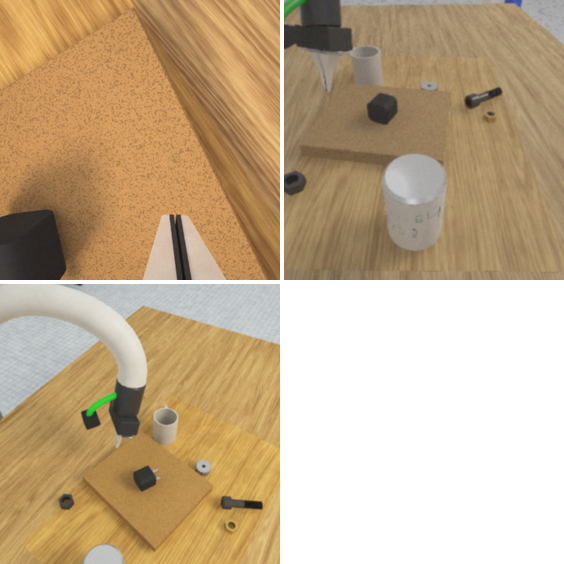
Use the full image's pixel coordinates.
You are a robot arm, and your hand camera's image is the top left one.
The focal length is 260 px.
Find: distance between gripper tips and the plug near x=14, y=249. 8.3 cm
